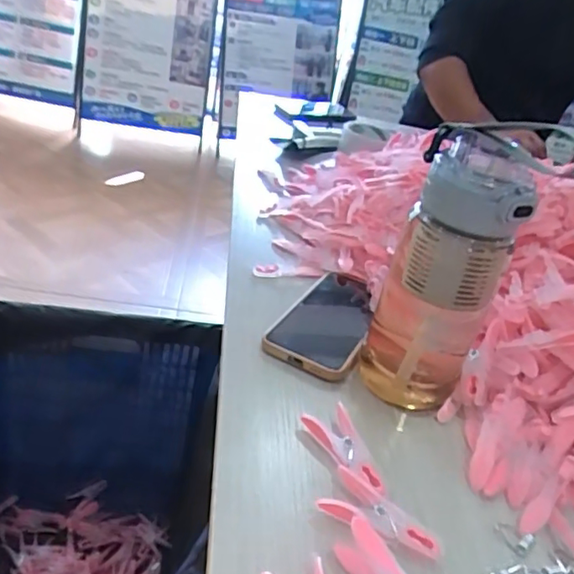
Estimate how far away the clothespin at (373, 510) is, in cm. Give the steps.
Edges: (333, 499), (434, 560)
Physical span ≈ 7.3 cm
Apparent span = √((434 - 333)² + (560 - 499)²) = 118 px
Focal length ≈ 590 px
Depth = focal length · physical span / apparent span = 590 · 7.3 / 118 = 36.5 cm
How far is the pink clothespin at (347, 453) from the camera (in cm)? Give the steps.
Edges: (336, 406), (383, 493)
Physical span ≈ 7.0 cm
Apparent span = √((383 - 336)² + (493 - 406)²) = 99 px
Depth = focal length · physical span / apparent span = 590 · 7.0 / 99 = 41.7 cm
